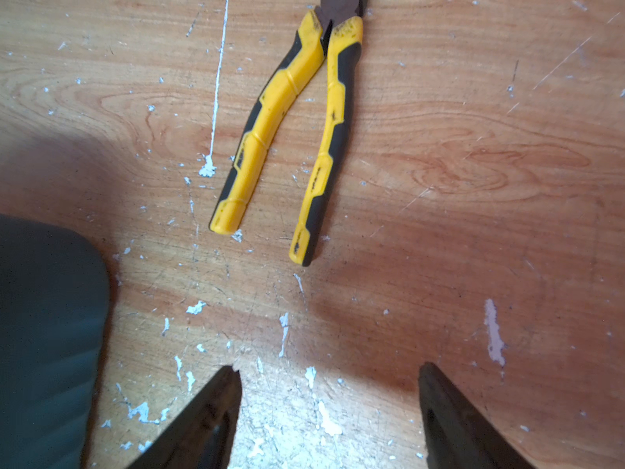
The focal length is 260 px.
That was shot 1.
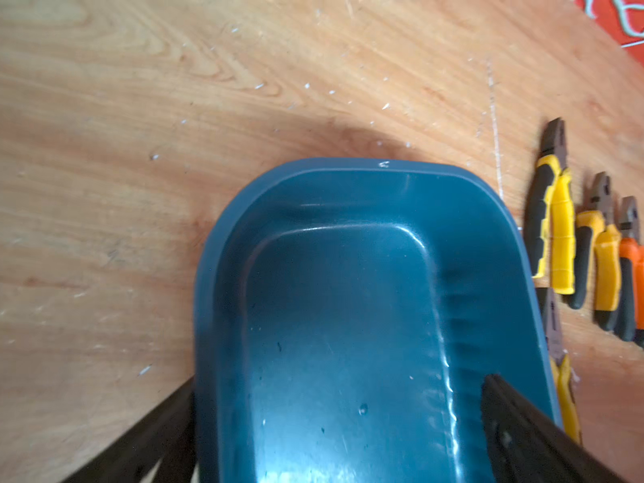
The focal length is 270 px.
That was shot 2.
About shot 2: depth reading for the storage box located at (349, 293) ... 169 mm
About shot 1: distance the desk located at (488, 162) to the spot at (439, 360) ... 96 mm
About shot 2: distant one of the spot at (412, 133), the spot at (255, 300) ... The spot at (412, 133)
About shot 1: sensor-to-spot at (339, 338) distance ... 135 mm
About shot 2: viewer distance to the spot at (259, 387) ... 146 mm
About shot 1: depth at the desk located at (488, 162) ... 129 mm
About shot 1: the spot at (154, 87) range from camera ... 176 mm
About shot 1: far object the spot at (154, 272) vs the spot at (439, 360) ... The spot at (154, 272)
